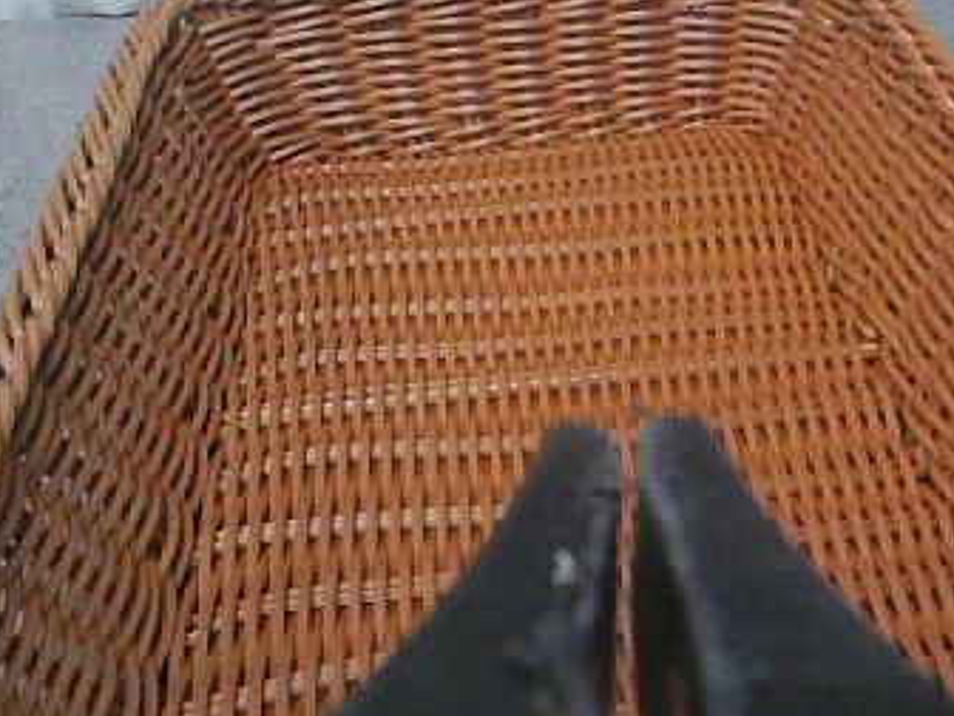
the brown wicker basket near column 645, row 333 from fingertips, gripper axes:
Right by 11mm, down by 98mm, forward by 246mm.
